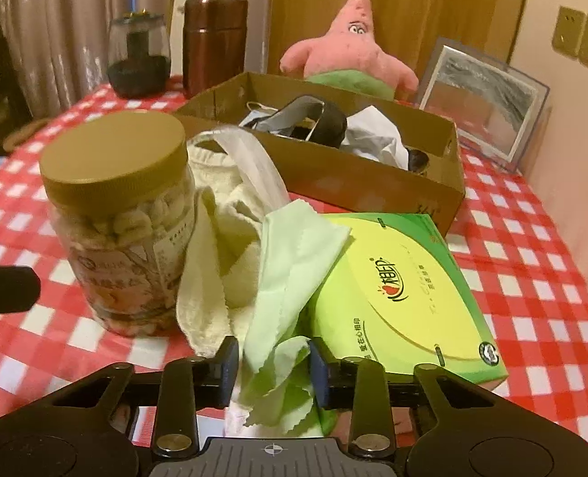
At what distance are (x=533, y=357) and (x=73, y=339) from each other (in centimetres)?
39.0

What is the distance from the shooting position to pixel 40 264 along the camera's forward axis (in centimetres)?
25.6

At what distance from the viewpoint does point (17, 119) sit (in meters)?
1.576

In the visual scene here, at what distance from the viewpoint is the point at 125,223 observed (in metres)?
0.164

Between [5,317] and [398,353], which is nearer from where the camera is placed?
[398,353]

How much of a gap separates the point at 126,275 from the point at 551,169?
0.594 meters

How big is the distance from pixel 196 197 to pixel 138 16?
480mm

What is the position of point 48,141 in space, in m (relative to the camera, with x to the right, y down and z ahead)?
(-0.387, -0.165, 0.421)

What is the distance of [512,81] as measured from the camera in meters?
0.434

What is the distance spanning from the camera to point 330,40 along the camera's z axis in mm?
491

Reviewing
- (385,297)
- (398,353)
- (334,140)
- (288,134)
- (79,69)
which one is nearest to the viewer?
(398,353)

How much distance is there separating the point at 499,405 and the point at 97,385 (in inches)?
4.01

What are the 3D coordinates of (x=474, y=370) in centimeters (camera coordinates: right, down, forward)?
(8.8, 6.2, 13.8)

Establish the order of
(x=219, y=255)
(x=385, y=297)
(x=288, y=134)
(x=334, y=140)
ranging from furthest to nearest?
(x=288, y=134), (x=334, y=140), (x=219, y=255), (x=385, y=297)

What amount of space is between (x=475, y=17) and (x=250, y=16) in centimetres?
105.8

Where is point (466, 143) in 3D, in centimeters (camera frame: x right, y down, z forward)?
(29.9, -16.8, 51.8)

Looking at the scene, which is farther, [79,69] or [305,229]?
[79,69]

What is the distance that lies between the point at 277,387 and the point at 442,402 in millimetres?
80

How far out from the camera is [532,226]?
38.7cm

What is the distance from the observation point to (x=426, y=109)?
1.778 feet

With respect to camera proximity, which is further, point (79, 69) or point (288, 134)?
point (79, 69)

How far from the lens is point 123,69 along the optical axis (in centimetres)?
50.9

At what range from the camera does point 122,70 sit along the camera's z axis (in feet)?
1.669
